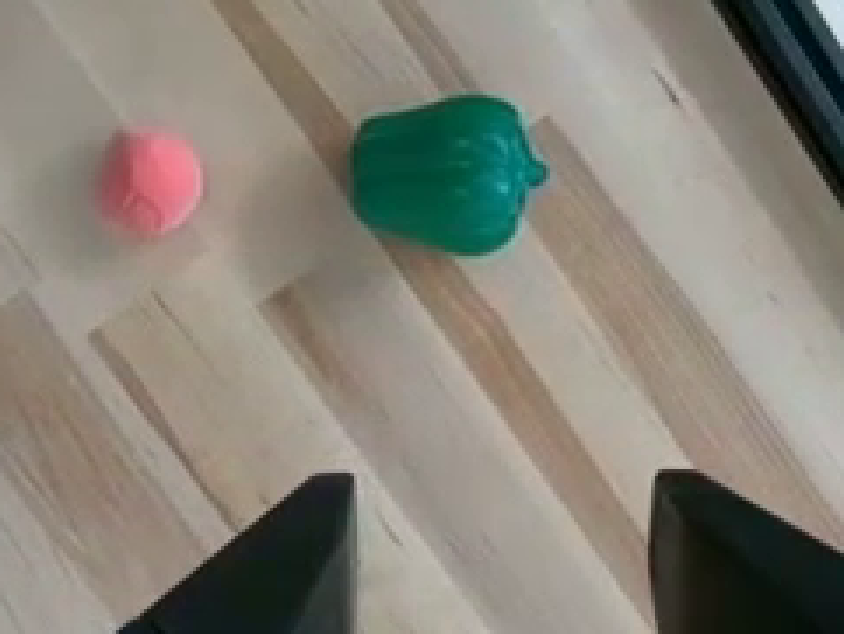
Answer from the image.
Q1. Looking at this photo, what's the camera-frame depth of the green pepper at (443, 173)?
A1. 0.33 m.

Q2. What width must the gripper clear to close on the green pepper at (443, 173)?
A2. 0.06 m.

